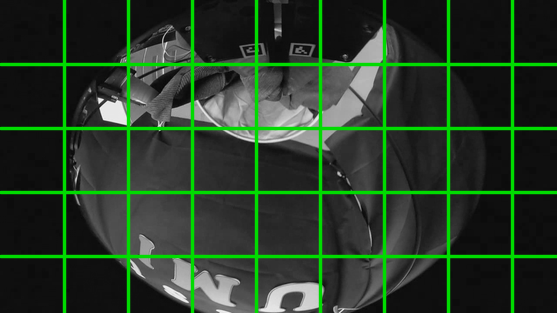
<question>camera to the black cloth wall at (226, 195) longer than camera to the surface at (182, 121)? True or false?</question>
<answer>false</answer>
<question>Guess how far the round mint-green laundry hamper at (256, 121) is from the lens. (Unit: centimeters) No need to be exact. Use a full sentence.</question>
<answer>The camera's distance to the round mint-green laundry hamper at (256, 121) comes out to 46 cm.</answer>
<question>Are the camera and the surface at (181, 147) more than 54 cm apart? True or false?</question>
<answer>true</answer>
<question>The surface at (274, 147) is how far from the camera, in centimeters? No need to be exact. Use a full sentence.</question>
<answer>The surface at (274, 147) sits 102 cm from the camera.</answer>
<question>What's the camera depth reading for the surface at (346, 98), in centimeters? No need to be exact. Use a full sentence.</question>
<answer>The depth of the surface at (346, 98) is 80 cm.</answer>
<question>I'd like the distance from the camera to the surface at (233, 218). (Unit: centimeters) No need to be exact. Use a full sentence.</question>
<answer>The surface at (233, 218) sits 60 cm from the camera.</answer>
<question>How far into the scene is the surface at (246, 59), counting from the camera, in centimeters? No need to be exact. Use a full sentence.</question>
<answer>The surface at (246, 59) sits 8 cm from the camera.</answer>
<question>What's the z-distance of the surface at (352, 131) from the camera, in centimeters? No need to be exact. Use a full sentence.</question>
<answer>The distance from the camera to the surface at (352, 131) is 89 cm.</answer>
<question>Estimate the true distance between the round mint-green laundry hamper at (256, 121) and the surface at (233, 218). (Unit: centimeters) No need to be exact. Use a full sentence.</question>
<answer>The distance separating the round mint-green laundry hamper at (256, 121) and the surface at (233, 218) is roughly 53 cm.</answer>
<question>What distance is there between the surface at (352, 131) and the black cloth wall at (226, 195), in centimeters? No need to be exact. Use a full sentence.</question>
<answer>distance from the surface at (352, 131) to the black cloth wall at (226, 195) is roughly 94 cm</answer>
